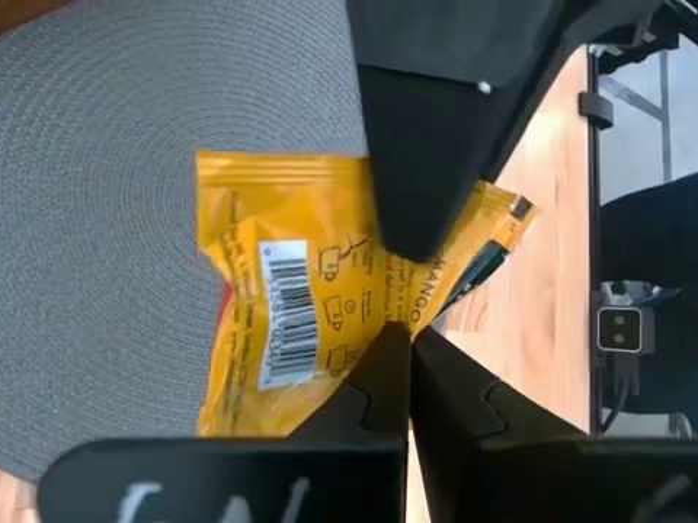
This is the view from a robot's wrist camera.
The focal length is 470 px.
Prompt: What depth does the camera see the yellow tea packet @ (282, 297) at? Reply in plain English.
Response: It's about 10.3 centimeters away.

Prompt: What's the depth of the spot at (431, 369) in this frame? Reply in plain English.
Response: About 8.0 centimeters.

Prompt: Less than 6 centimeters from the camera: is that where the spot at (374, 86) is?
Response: No.

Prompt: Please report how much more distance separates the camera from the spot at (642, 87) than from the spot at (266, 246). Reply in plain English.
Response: The spot at (642, 87) sits 210.7 centimeters further back.

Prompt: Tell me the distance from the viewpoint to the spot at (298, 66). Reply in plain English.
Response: It's roughly 34.1 centimeters from the lens.

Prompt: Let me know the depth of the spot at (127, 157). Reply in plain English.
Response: About 28.0 centimeters.

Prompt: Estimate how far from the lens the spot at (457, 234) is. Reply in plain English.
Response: 10.1 centimeters, roughly.

